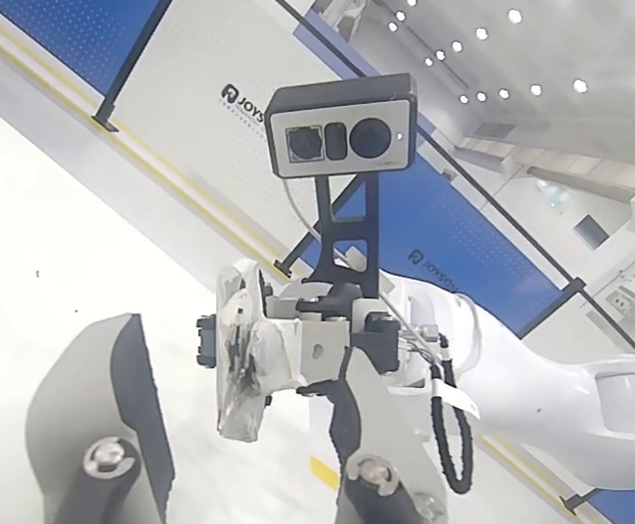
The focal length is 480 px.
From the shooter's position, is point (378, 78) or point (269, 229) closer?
point (378, 78)

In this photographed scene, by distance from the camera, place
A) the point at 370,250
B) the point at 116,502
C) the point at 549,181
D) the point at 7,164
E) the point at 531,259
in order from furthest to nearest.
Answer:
1. the point at 549,181
2. the point at 531,259
3. the point at 7,164
4. the point at 370,250
5. the point at 116,502

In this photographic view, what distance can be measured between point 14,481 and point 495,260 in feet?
10.738

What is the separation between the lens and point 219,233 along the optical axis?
3.185 metres

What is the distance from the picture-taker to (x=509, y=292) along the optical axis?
3.295 meters

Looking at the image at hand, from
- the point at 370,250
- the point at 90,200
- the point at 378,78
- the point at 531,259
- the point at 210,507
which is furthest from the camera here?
the point at 531,259

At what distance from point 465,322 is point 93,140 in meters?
2.956

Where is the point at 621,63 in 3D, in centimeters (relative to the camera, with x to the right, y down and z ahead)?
(308.4, -199.3, 551.0)

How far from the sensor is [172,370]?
426mm

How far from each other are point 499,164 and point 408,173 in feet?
13.988

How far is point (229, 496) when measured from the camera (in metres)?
0.346

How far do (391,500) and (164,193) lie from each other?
315.2 cm

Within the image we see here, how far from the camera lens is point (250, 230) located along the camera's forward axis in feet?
10.565

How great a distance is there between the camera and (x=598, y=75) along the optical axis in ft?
19.238

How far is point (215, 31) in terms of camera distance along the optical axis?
2878 millimetres

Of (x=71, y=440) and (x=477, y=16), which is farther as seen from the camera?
(x=477, y=16)

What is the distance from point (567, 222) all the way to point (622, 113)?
1287 mm

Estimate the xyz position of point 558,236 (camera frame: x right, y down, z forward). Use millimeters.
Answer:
(2937, -292, 6297)

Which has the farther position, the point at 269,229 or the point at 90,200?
the point at 269,229

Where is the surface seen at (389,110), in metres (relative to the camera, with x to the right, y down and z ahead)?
(0.031, -0.066, 0.231)

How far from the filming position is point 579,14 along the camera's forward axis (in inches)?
213.79

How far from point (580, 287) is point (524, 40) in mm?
4156

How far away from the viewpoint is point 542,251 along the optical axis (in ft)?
10.600
